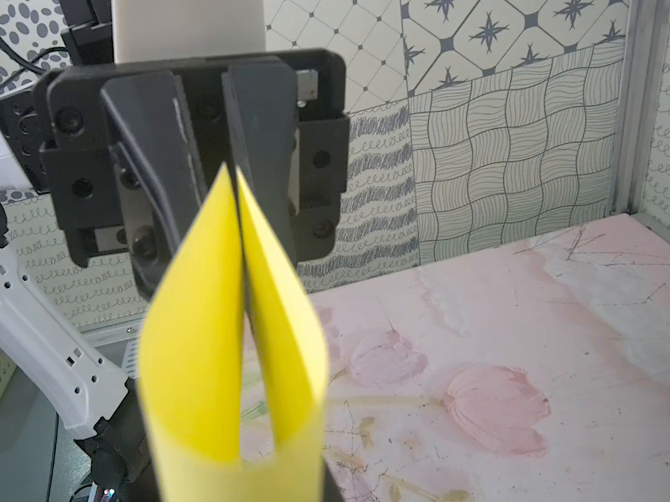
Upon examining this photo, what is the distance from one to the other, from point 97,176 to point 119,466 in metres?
0.43

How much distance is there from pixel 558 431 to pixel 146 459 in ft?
1.45

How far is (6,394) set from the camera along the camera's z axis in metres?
0.67

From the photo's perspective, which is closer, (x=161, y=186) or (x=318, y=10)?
(x=161, y=186)

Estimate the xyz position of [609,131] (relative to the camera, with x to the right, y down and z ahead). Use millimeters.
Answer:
(423, -182, 782)

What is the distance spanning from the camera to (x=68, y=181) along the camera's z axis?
0.13 metres

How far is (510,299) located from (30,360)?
61.6cm

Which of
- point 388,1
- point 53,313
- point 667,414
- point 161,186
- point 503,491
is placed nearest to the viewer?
point 161,186

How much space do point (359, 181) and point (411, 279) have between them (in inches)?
6.64

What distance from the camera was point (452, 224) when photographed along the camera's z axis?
0.82 meters

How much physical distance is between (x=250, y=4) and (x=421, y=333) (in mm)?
587

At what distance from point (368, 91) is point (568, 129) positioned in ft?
1.09

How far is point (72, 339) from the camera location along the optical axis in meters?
0.43

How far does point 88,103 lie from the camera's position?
0.11 metres

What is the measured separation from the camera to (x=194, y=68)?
0.398 feet

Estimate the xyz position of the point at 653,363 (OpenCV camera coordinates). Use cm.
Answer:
(35.2, 11.4, 59.9)

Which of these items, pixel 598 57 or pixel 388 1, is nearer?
pixel 388 1

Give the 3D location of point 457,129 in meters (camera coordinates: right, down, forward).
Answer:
(0.182, -0.178, 0.721)

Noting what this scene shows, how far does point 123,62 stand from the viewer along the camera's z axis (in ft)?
0.41

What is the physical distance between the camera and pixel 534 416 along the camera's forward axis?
565mm

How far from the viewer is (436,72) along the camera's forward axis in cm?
66.1

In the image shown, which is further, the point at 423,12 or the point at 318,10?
the point at 423,12

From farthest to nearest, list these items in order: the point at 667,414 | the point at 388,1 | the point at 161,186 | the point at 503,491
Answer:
the point at 388,1, the point at 667,414, the point at 503,491, the point at 161,186
